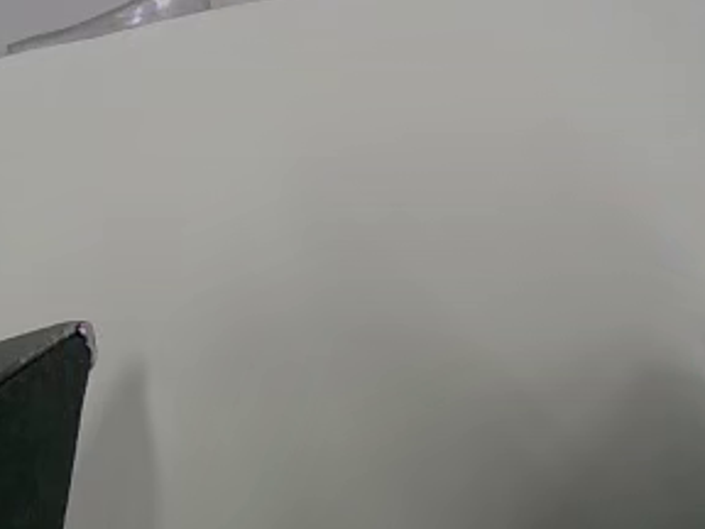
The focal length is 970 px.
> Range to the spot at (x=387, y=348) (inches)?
I'd say 4.4 in.
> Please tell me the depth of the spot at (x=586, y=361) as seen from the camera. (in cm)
Its depth is about 11.0 cm.
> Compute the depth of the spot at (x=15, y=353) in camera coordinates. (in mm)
Roughly 82 mm.
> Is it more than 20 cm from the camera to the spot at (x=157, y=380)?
No
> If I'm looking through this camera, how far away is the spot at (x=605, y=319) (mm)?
The depth is 113 mm.
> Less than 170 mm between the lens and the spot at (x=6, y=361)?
Yes
